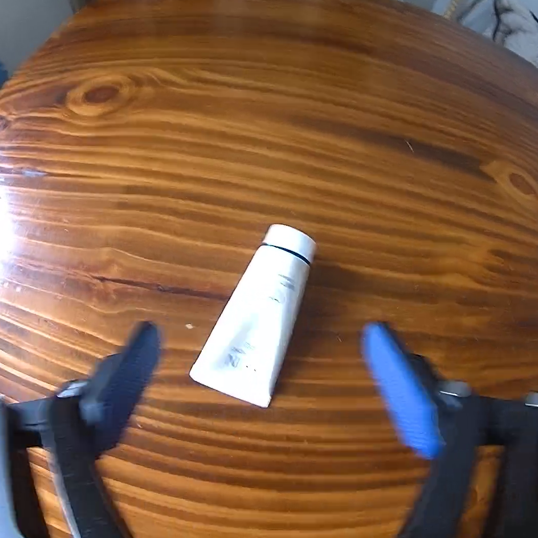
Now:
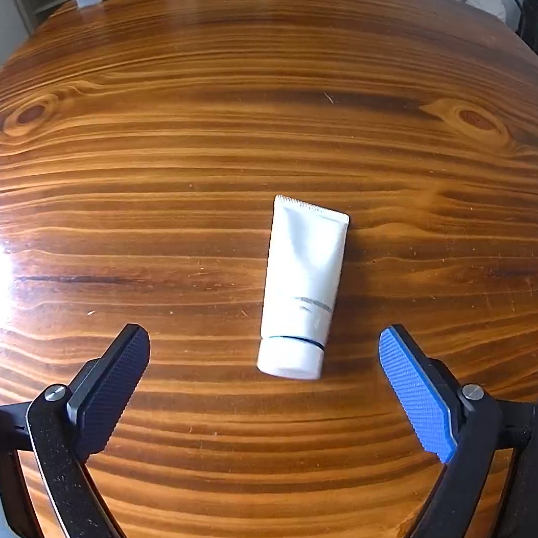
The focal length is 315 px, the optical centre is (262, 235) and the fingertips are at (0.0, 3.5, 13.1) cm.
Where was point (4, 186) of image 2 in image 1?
[71, 169]
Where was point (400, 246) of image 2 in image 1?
[457, 293]
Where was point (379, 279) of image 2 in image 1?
[440, 320]
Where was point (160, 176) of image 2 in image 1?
[253, 196]
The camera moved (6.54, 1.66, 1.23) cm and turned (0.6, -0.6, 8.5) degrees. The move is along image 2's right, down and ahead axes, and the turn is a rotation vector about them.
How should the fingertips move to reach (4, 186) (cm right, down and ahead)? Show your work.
In image 1: (71, 169)
Lens distortion: too large to triangulate
Estimated depth ~ 20.3 cm
Right of the camera ~ -22.5 cm
Down from the camera ~ -4.3 cm
Offset = (right, down, depth) - fingertips = (-22.5, -4.3, 20.3) - (0.0, 3.5, 13.1) = (-22.5, -7.8, 7.2) cm
Would the fingertips close on that exact spot? no
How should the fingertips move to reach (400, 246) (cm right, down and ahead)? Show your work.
In image 1: (457, 293)
Lens distortion: too large to triangulate
Estimated depth ~ 18.4 cm
Right of the camera ~ 8.7 cm
Down from the camera ~ 0.7 cm
Offset = (right, down, depth) - fingertips = (8.7, 0.7, 18.4) - (0.0, 3.5, 13.1) = (8.7, -2.8, 5.3) cm
Would the fingertips close on that exact spot? no
